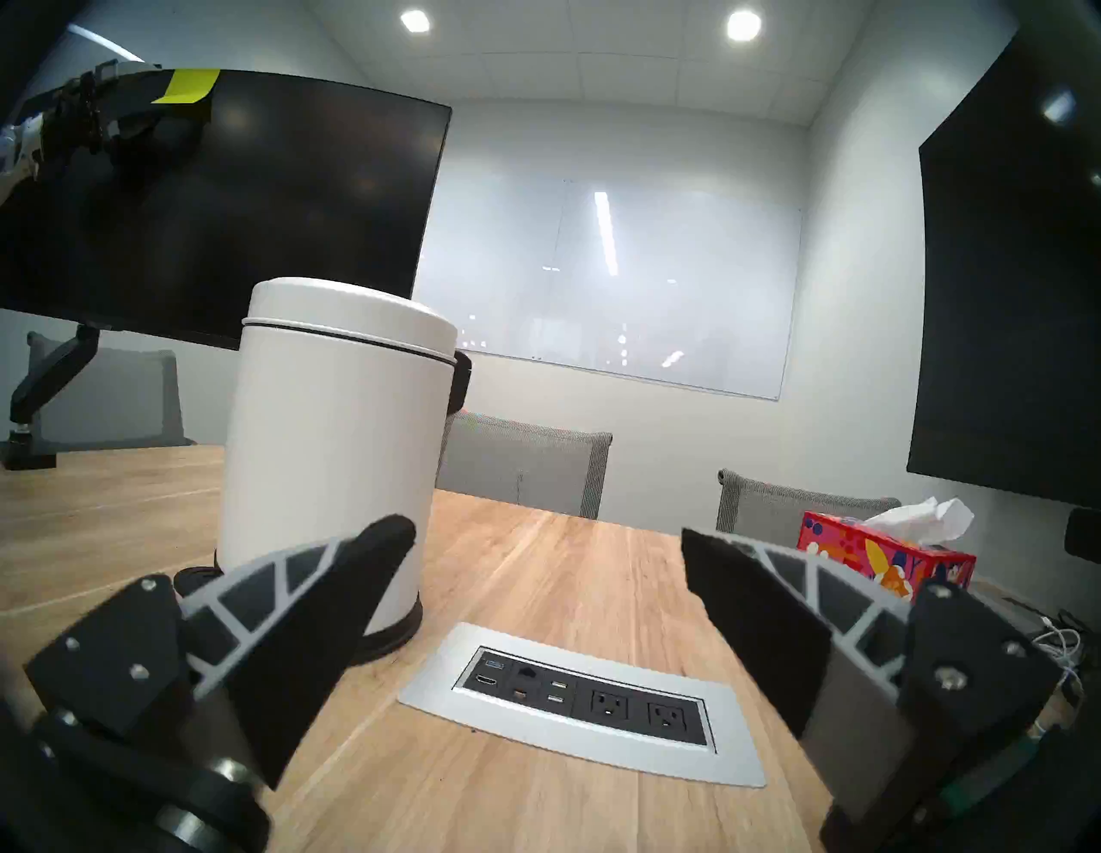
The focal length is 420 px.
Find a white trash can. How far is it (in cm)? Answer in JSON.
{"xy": [345, 368], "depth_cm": 26.4}
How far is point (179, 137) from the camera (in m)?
0.415
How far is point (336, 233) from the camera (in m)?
0.486
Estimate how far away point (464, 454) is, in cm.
105.1
